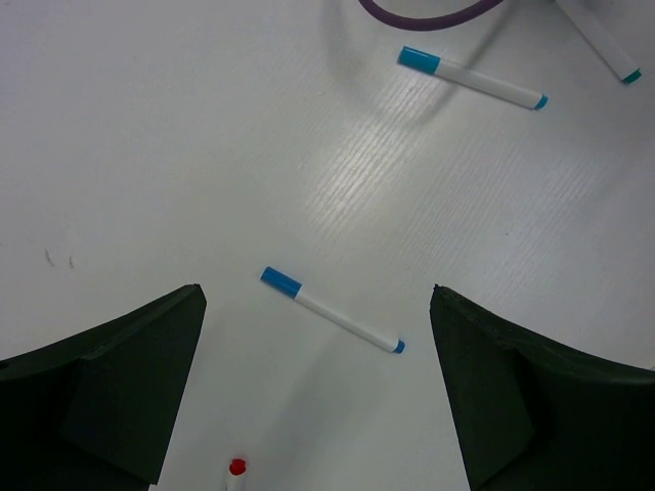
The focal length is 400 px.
Which has the lower depth value, pixel (x=43, y=234) or pixel (x=105, y=339)? -> Pixel (x=105, y=339).
Seen from the camera, which is farther off, pixel (x=635, y=289) or pixel (x=139, y=342)? -> Pixel (x=635, y=289).
Quick one: depth of pixel (x=338, y=147)? A rough figure will do. -> 31 cm.
Please estimate how far pixel (x=105, y=339) lies from pixel (x=139, y=342). A rough figure will do. -> 1 cm.
How far does the camera sit from pixel (x=572, y=18)? A rough figure will do. -> 32 cm.
How far off is pixel (x=432, y=142) from whoever took this picture? A rough figure will do. -> 32 cm.
I want to know how far pixel (x=572, y=18) is from pixel (x=43, y=234). A rough figure will do. -> 45 cm.
